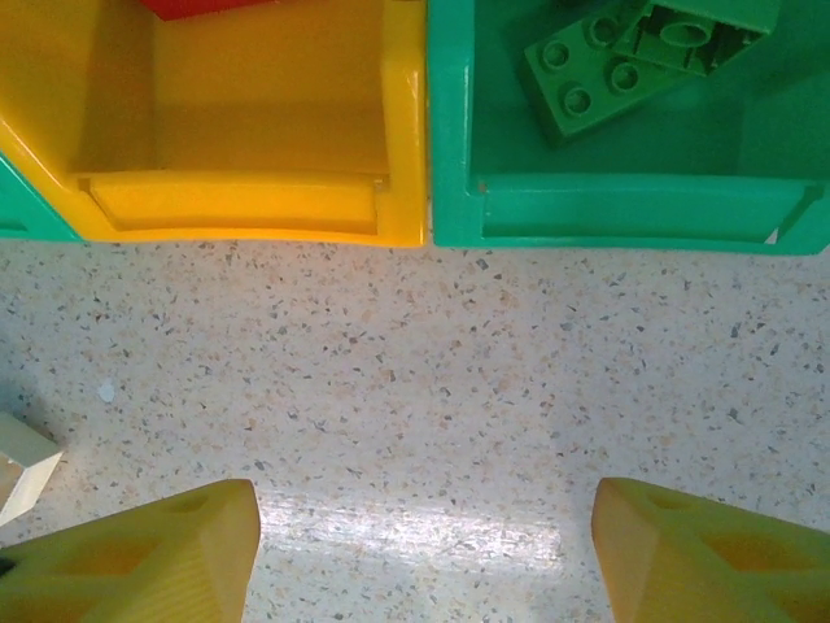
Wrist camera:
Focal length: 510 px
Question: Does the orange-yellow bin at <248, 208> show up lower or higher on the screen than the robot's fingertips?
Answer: higher

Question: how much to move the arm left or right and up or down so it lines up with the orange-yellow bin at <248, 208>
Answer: left 5.5 centimeters / up 3.2 centimeters

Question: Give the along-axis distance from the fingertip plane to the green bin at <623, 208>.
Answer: about 7.8 centimeters

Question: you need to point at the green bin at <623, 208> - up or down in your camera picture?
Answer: up

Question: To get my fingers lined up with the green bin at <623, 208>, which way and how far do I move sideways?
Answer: right 5.8 centimeters

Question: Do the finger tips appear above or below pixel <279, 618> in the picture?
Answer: above

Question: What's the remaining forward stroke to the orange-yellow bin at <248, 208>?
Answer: about 9.0 centimeters

